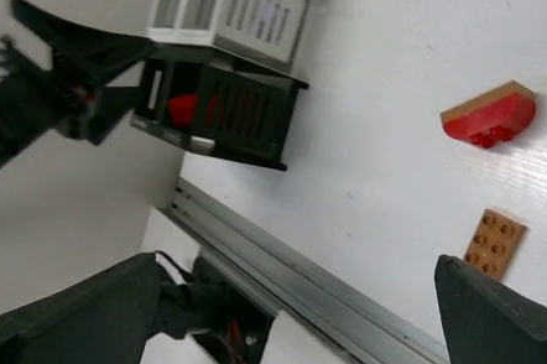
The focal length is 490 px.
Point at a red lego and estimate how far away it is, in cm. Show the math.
Position in the image: (499, 114)
Edges: (453, 136), (535, 99)
Apparent size = sqrt((535 - 453)^2 + (136 - 99)^2) = 90 px
Actual size: about 6.3 cm
Depth = focal length * actual size / apparent size = 490 * 6.3 / 90 = 34.3 cm
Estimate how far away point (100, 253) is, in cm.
81.6
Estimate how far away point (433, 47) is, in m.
0.439
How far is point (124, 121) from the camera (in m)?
0.773
